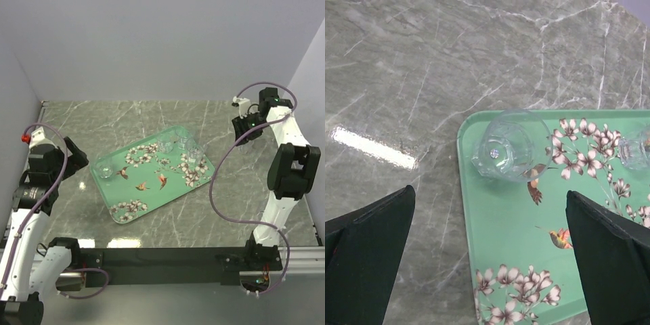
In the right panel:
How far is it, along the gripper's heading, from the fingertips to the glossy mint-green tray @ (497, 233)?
~7.9 centimetres
